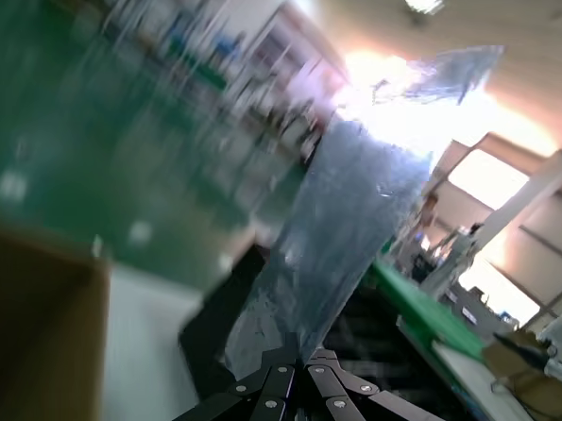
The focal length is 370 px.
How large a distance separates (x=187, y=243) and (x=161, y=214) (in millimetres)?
255

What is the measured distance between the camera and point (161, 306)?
488 millimetres

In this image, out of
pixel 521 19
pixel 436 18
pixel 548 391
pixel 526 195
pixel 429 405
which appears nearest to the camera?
pixel 429 405

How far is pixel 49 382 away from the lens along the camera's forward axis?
191 mm

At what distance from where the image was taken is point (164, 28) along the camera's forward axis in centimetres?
539.5

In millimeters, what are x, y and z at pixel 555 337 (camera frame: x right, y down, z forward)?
(1028, 475, 1367)

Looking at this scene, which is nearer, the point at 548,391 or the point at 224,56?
the point at 548,391

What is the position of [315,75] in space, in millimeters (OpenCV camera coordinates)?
(667, -2564, 7042)

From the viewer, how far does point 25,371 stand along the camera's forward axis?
0.23 metres

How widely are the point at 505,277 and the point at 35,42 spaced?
23.100 feet

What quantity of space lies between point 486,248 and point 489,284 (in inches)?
24.52

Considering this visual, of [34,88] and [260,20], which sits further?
[260,20]

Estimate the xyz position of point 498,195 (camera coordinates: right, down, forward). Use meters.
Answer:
(3.710, -0.250, 6.264)

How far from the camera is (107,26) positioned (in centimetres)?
503.0

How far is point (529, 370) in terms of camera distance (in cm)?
155.9

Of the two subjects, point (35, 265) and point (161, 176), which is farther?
point (161, 176)

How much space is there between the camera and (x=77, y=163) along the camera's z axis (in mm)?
2107

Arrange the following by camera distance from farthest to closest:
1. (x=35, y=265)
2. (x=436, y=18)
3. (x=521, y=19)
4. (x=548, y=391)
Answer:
(x=436, y=18)
(x=521, y=19)
(x=548, y=391)
(x=35, y=265)

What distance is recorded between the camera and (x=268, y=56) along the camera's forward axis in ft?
21.87

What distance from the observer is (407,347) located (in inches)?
22.32

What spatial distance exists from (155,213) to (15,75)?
4.388 ft

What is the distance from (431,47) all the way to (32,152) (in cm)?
616.7

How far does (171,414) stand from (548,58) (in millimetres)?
5551
